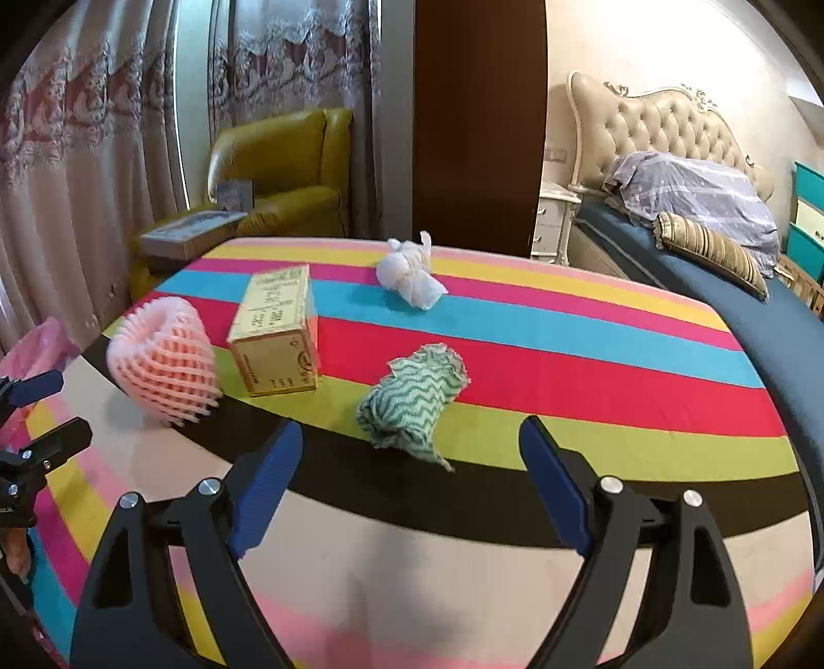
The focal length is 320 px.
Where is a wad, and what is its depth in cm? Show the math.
Location: (409, 280)
Endpoints: (379, 284), (430, 267)
Size in the image = sqrt((430 - 379)^2 + (284 - 267)^2) = 54 px
Actual size ≈ 4.8 cm
Depth = focal length * actual size / size in the image = 320 * 4.8 / 54 = 28.4 cm
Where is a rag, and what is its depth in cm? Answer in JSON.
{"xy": [412, 406], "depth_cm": 14.6}
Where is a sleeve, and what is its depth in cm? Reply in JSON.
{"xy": [162, 361], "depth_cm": 14.2}
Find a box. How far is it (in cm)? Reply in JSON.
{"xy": [277, 334], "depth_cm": 17.3}
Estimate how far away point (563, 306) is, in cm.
28.3
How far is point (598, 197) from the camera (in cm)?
141.8
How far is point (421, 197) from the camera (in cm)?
61.2
